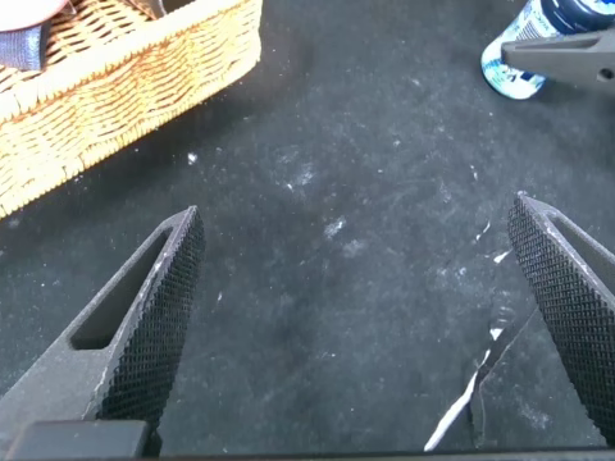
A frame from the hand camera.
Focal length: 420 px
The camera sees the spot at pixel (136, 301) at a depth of 9 cm.
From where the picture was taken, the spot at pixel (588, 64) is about 22 cm away.
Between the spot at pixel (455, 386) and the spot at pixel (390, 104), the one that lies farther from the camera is the spot at pixel (390, 104).
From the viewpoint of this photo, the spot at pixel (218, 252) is 22 cm away.
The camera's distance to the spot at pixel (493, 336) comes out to 24 cm.
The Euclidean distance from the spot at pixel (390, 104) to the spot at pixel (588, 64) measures 11 cm.
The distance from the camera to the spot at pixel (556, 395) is 23 cm.
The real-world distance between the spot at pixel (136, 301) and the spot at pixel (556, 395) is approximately 24 cm.
